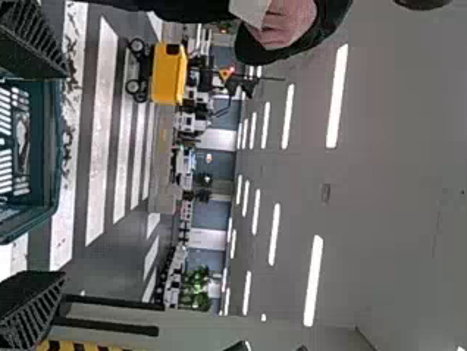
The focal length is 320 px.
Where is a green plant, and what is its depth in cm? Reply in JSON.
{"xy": [197, 288], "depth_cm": 1048.4}
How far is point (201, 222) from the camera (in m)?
14.339
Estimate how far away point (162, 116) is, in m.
7.015
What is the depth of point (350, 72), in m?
3.728
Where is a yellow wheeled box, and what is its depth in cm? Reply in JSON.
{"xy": [166, 84], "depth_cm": 412.3}
